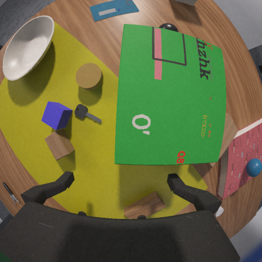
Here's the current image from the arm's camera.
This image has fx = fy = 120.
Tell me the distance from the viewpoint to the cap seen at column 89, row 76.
14.5 cm.
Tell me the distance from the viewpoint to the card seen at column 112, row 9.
14.1 cm.
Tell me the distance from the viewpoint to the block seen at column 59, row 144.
14.9 cm.
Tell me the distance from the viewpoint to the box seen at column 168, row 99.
8.0 cm.
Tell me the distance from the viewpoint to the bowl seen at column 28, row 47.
13.7 cm.
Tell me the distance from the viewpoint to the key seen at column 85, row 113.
16.7 cm.
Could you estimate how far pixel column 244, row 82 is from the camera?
17.4 cm.
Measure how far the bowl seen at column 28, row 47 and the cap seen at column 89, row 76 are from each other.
18.0 cm.
